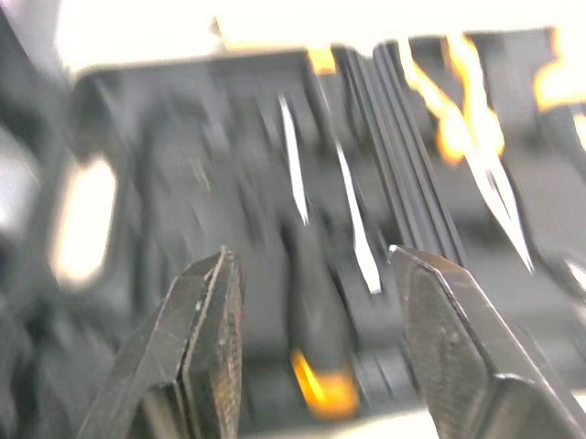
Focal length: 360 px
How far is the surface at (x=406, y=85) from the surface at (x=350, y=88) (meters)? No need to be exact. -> Approximately 0.03 m.
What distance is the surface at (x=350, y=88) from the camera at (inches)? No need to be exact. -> It's about 9 in away.
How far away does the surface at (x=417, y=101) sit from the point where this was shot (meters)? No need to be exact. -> 0.21 m.
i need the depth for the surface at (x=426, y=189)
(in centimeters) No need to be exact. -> Somewhere near 18 cm.
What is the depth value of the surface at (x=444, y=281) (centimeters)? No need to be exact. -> 7 cm.
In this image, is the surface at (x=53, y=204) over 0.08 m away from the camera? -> yes
